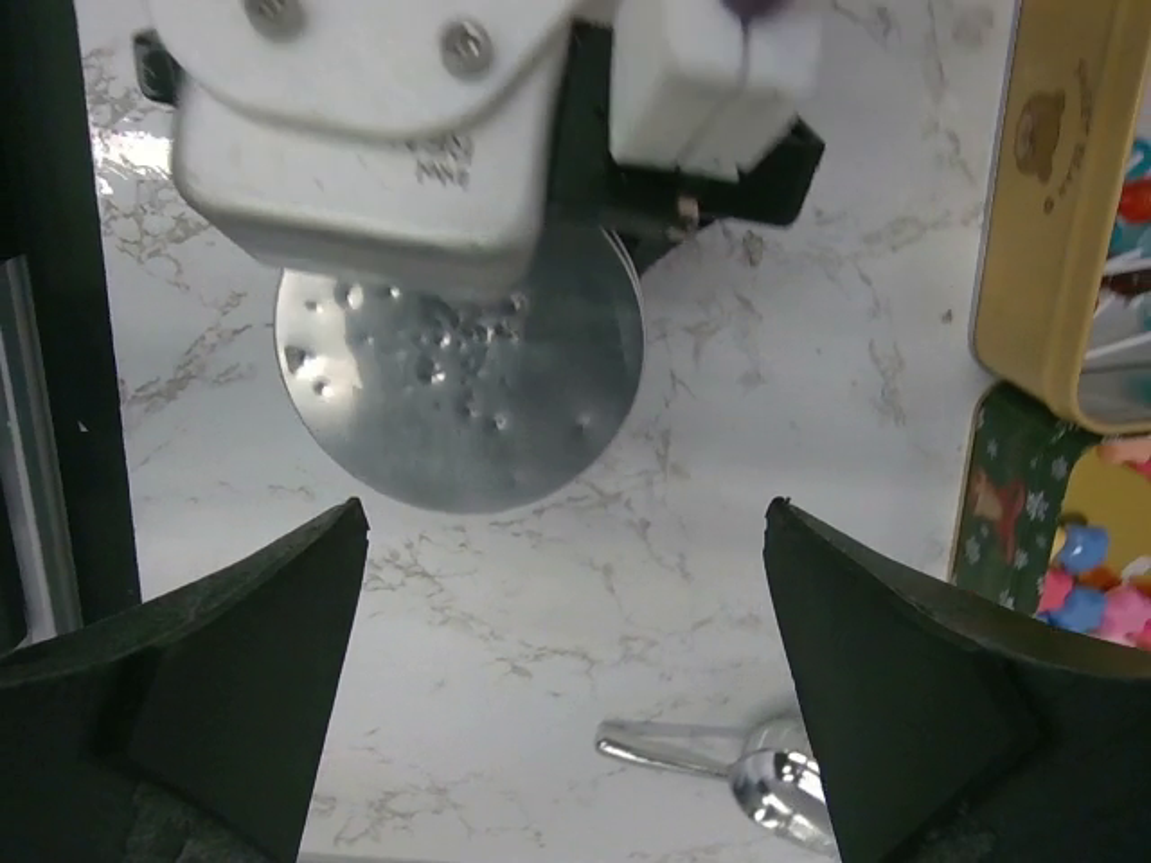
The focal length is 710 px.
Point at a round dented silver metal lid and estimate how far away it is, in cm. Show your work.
Position in the image: (461, 409)
Edge pixels: (297, 409), (642, 346)
Apparent size = √((642 - 297)² + (409 - 346)²) = 351 px
True size ≈ 8.2 cm
Distance from the camera = focal length · true size / apparent size = 710 · 8.2 / 351 = 16.6 cm
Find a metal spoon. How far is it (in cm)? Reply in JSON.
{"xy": [777, 790], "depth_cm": 33.0}
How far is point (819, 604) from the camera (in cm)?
12.0
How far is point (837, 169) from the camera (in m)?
0.24
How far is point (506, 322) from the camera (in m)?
0.16
